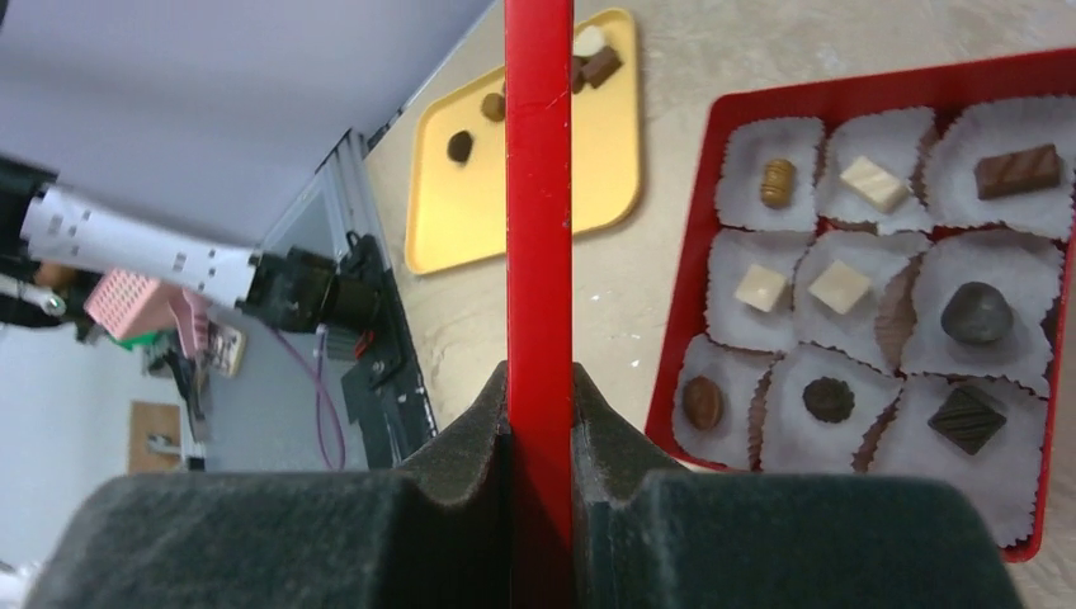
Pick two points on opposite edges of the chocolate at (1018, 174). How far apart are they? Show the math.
True size ≈ 2.2 cm
Edge pixels: (1014, 152), (1022, 192)
Size in pixels = √((1022 - 1014)² + (192 - 152)²) = 41 px
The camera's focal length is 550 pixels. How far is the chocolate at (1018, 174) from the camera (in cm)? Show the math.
Depth = focal length · true size / size in pixels = 550 · 2.2 / 41 = 29.5 cm
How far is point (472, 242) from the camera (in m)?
0.591
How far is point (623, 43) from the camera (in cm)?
51.1
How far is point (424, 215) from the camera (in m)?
0.653
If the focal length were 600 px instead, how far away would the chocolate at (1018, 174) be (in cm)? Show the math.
Depth = focal length · true size / size in pixels = 600 · 2.2 / 41 = 32.2 cm
